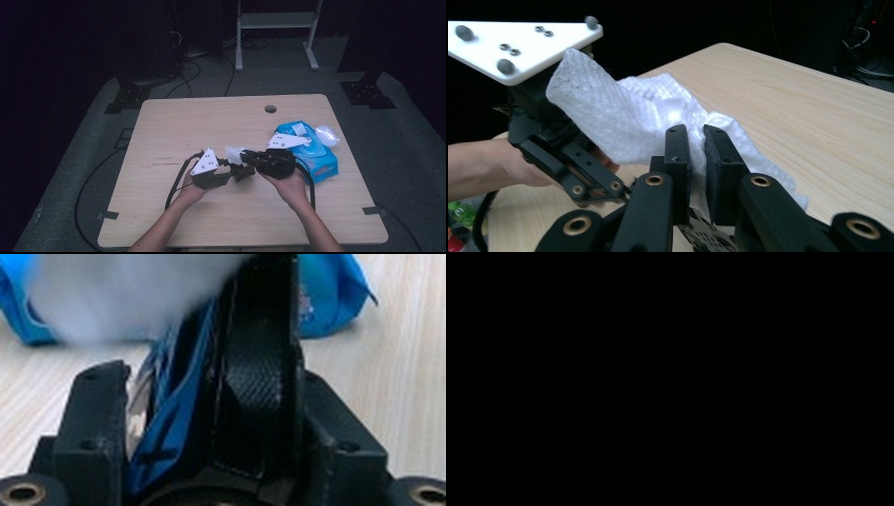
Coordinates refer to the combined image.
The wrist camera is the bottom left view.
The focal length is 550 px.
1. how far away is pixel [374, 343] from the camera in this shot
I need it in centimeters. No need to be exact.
Roughly 32 centimeters from the viewpoint.
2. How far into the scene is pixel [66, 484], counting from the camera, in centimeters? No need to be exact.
Roughly 7 centimeters.
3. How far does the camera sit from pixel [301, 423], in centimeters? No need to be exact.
About 8 centimeters from the camera.
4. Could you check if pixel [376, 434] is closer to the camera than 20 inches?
Yes.
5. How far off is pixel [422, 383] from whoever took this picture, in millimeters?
I'd estimate 293 millimeters.
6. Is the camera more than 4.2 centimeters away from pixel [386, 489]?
Yes.
